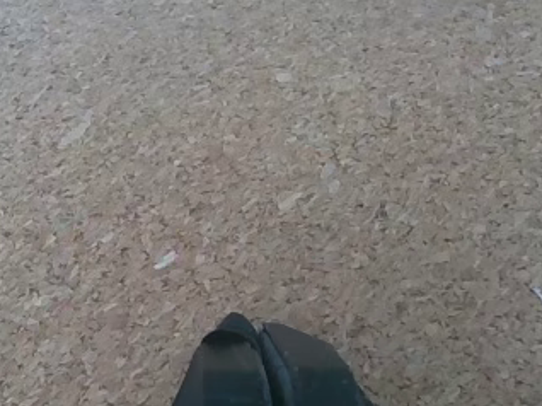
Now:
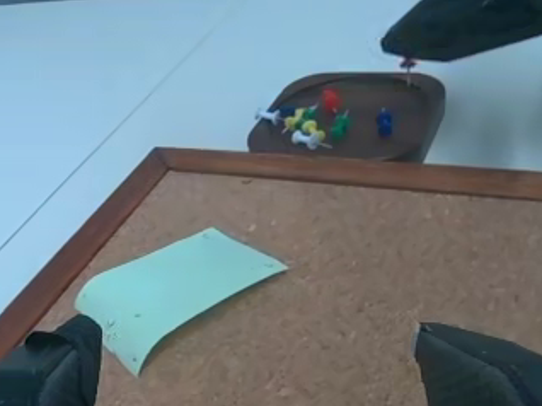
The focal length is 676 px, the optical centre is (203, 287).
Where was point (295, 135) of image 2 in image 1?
out of view
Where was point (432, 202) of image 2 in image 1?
out of view
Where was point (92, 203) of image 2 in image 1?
out of view
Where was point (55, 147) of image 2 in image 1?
out of view
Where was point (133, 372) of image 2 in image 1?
out of view
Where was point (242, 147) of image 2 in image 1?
out of view
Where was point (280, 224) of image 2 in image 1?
out of view
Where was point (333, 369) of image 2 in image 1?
out of view
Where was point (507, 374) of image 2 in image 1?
on the gripper
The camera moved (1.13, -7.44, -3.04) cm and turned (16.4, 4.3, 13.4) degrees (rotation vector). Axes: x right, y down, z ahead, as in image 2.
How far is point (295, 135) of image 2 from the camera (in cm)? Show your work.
Same point in image 1: out of view, so can't triangulate
Depth by eye ≈ 33.0 cm
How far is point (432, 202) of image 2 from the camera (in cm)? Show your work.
Same point in image 1: out of view, so can't triangulate
Depth by eye ≈ 27.0 cm
